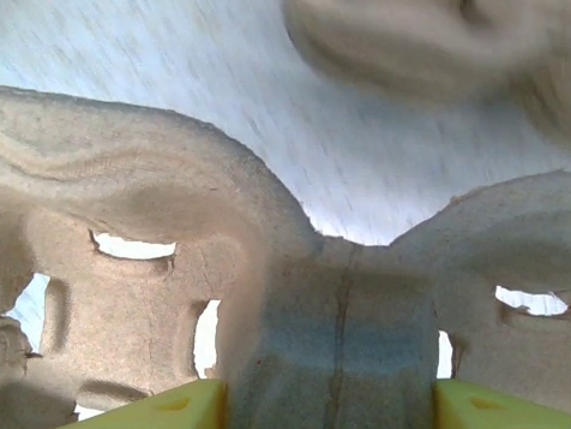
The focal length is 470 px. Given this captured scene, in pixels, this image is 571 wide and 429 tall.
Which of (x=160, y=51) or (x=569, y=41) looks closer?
(x=569, y=41)

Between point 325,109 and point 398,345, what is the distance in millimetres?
192

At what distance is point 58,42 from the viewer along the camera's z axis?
0.858 ft

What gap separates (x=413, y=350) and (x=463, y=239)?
0.02 meters

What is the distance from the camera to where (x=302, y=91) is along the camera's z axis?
0.25m

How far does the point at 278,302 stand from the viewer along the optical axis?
0.255 ft

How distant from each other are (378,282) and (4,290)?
3.23 inches

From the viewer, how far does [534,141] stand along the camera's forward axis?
9.63 inches

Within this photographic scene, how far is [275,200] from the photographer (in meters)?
0.08

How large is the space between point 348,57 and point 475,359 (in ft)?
0.41

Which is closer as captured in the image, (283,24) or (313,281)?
(313,281)

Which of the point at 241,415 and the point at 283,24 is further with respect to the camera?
the point at 283,24

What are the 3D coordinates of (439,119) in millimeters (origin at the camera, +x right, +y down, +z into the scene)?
(83, -51, 248)

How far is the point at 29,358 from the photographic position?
11.0 cm

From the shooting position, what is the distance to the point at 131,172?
3.20 inches

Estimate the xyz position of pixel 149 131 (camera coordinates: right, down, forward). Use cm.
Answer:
(-2.3, -1.4, 8.0)

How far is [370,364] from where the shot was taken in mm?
74

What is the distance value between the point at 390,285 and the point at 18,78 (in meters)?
0.26

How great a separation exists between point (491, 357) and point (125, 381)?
7.9 cm

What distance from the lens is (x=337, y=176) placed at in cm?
24.9

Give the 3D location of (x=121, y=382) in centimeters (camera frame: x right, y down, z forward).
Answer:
(-3.7, 3.8, 10.7)

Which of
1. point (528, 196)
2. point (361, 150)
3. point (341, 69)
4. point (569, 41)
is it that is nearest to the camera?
point (528, 196)

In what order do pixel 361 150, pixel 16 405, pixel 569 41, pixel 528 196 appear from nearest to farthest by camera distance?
pixel 528 196 < pixel 16 405 < pixel 569 41 < pixel 361 150
